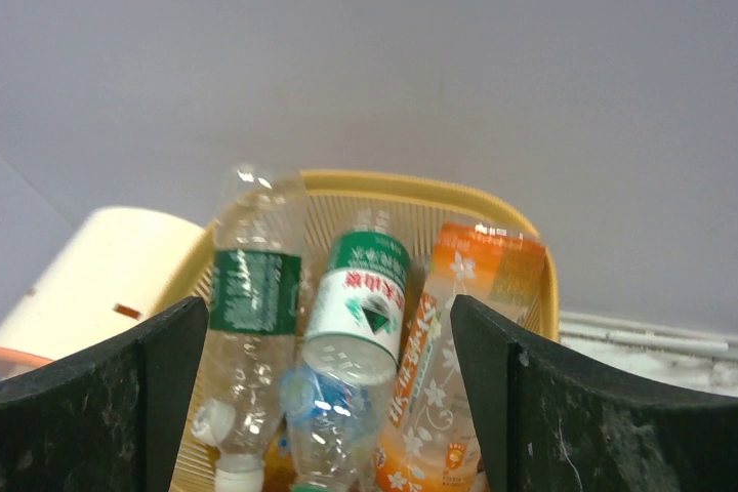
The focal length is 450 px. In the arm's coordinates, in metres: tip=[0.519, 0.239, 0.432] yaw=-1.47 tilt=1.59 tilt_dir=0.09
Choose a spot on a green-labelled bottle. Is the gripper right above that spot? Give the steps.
Green-labelled bottle: pixel (252, 292)
Spot straight below the gripper: (382, 445)
Gap right in the image ~ -0.071 m
Gap up in the image ~ 0.084 m
Image right, in the arm's axes = (cos(yaw), sin(yaw)) = (cos(-1.47), sin(-1.47)) = (0.101, -0.995)
Image up, in the arm's axes = (-sin(yaw), cos(yaw)) = (0.995, 0.101)
Move = gap right * image right + gap up * image up = -0.071 * (0.101, -0.995) + 0.084 * (0.995, 0.101) = (0.076, 0.079) m
Goal = tip + move = (0.519, 0.239) + (0.076, 0.079) = (0.595, 0.318) m
Distance to move = sqrt(0.076**2 + 0.079**2) = 0.110 m
Lined up (within 0.02 m)? 0.110 >= 0.02, so no
